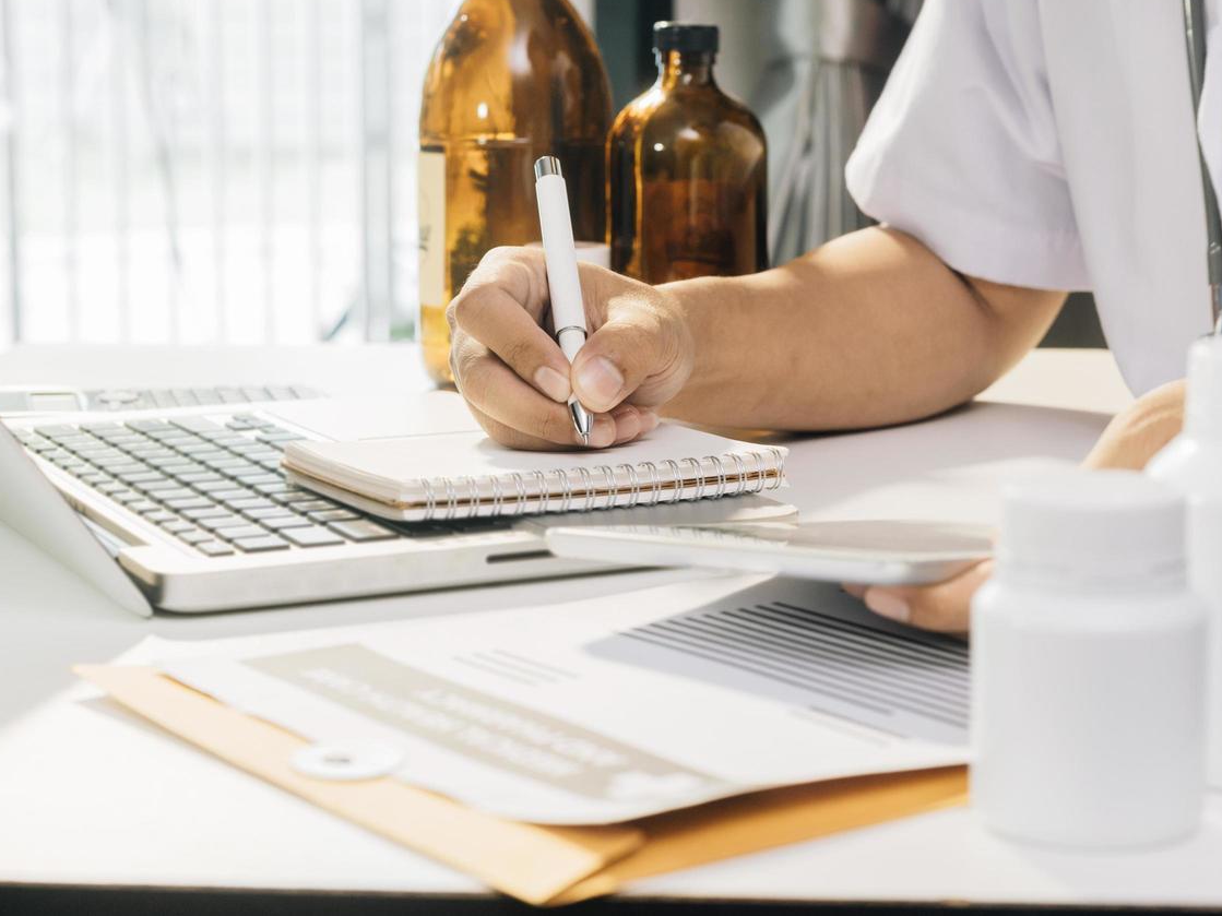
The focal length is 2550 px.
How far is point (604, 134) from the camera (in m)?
1.219
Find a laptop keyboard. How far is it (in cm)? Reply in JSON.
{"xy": [216, 485], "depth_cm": 88.7}
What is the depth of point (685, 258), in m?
1.187
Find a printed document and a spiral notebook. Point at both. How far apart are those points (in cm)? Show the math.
Printed document: pixel (625, 700), depth ~ 68.3 cm
Spiral notebook: pixel (526, 477), depth ~ 84.5 cm
Gap across the image ~ 6.8 cm
Depth gap = 84.5 - 68.3 = 16.2 cm
Straight-line distance = sqrt(gap across the image**2 + depth gap**2) = sqrt(6.8**2 + 16.2**2) = 17.6 cm
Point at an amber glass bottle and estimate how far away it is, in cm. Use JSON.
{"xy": [506, 120], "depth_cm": 118.4}
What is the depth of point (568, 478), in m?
0.853
